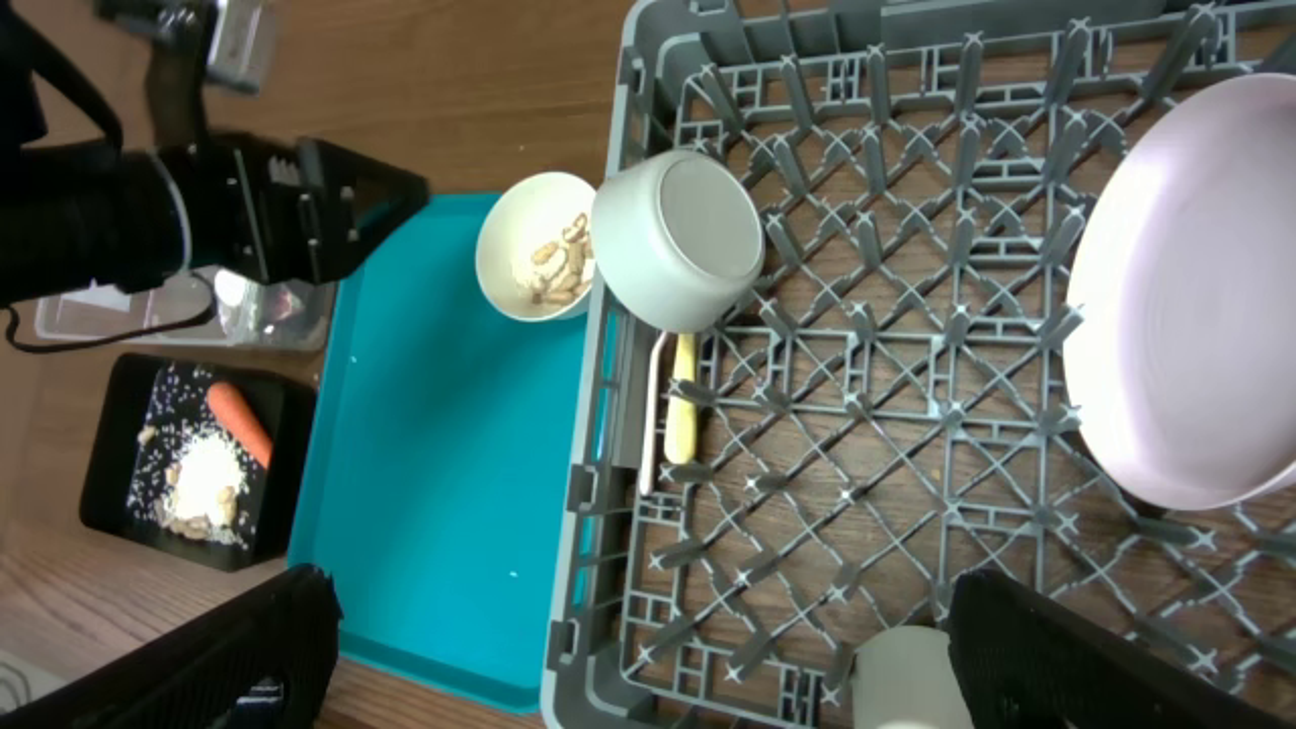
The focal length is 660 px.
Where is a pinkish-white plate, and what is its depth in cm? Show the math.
Pixel: (1195, 304)
Opposite edges: (1179, 104), (1179, 509)
Apparent size = 509 − 104 = 405 px
Actual size ≈ 18.4 cm
Distance = focal length × actual size ÷ apparent size = 660 × 18.4 ÷ 405 = 30.0 cm
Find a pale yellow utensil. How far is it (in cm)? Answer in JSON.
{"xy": [683, 436], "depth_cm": 44.8}
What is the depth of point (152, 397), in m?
0.713
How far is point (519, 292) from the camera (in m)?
0.543
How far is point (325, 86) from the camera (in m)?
0.716
